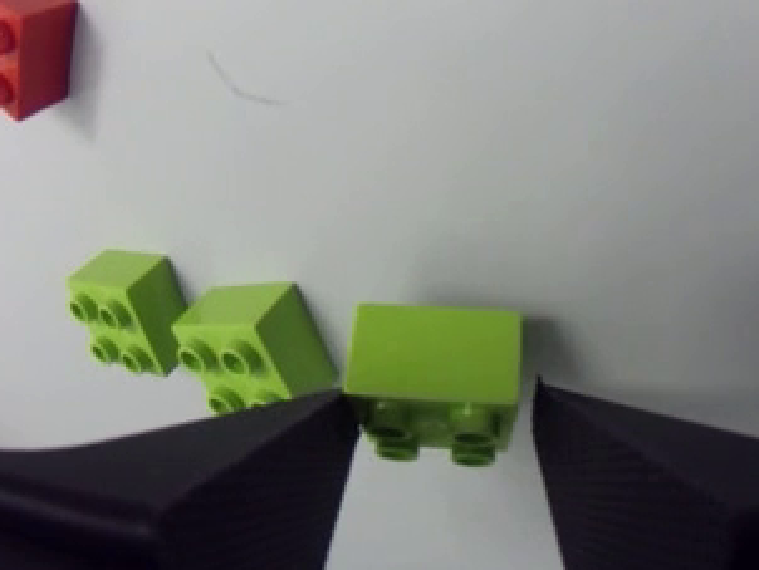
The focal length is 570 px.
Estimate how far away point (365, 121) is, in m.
0.109
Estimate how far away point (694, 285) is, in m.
0.103
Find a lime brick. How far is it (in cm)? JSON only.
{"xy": [124, 287], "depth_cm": 13.8}
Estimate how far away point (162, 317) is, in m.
0.149
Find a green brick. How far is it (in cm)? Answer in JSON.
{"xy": [436, 355], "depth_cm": 10.2}
